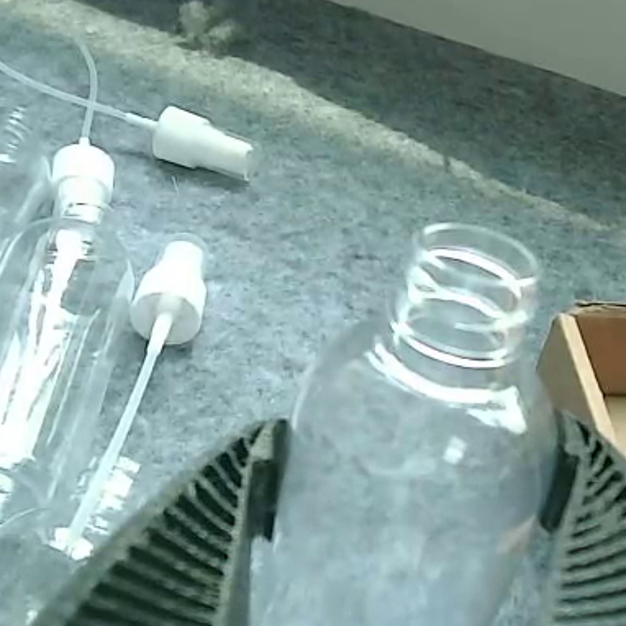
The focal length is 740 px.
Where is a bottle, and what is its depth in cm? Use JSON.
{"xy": [417, 474], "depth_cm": 11.5}
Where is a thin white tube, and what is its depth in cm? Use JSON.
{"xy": [133, 120], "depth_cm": 32.5}
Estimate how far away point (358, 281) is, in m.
0.288
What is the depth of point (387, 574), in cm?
12.1
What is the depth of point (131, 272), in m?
0.272
